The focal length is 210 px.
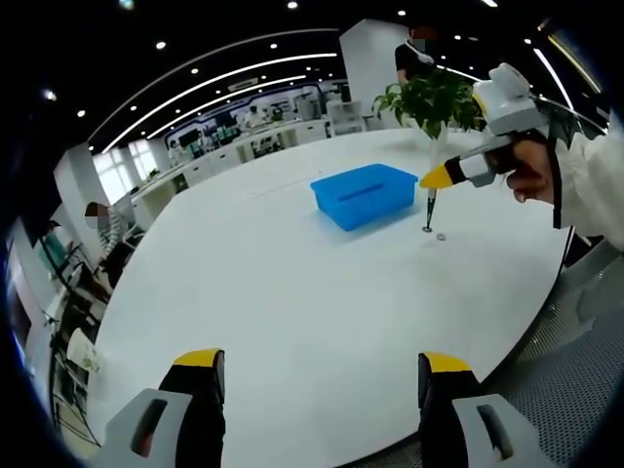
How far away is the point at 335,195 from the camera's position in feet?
1.295

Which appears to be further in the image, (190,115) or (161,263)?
(190,115)

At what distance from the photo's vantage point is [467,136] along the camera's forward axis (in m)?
0.865

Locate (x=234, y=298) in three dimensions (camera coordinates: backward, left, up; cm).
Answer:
(-25.8, 12.2, -6.2)

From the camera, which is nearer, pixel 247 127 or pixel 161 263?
pixel 161 263

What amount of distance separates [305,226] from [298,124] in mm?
2509

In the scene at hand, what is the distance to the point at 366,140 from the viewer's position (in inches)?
33.10

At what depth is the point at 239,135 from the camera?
13.872 feet

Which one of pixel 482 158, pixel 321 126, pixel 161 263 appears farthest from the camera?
pixel 321 126

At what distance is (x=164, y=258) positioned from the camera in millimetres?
388

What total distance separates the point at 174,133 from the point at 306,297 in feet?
20.978

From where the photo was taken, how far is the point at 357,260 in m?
0.271

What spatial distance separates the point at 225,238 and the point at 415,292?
1.170ft

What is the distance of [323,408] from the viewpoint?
5.58 inches

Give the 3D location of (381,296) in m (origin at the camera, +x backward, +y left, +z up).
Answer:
(-0.221, -0.065, -0.049)

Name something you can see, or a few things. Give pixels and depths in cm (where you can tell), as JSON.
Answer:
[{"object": "blue container", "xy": [363, 193]}, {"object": "potted plant", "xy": [429, 97], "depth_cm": 43.3}]

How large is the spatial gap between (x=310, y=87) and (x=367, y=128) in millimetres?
3519

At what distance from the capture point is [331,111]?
2.291m
